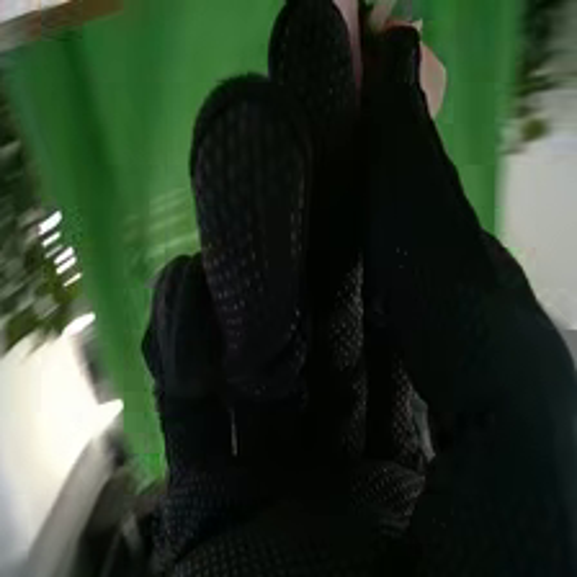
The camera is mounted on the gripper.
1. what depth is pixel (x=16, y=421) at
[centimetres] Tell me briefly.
About 225.2cm from the camera.
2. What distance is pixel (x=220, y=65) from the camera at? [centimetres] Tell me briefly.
Approximately 110.9cm.
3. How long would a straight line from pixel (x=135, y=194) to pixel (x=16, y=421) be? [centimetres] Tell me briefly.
approx 205.1cm
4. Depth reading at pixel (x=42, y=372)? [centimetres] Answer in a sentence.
That's 248.7cm.
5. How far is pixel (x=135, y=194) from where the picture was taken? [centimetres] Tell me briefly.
Looks like 113.8cm.
